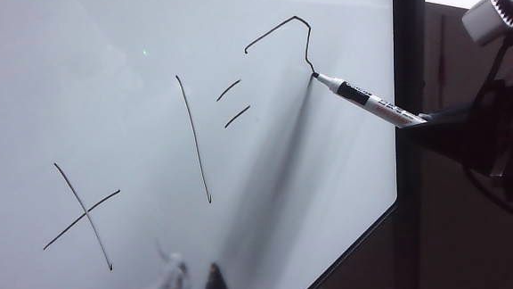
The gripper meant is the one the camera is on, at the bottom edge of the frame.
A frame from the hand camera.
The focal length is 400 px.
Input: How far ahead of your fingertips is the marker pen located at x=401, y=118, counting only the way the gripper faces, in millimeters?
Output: 237 millimeters
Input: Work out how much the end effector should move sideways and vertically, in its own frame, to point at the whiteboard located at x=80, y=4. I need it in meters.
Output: left: 0.084 meters and up: 0.021 meters
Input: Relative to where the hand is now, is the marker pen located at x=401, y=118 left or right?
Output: right
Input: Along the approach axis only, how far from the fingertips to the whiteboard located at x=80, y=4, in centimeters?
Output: 17.6 centimeters
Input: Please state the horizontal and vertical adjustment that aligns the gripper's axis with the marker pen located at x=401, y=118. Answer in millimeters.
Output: right: 147 millimeters and down: 88 millimeters
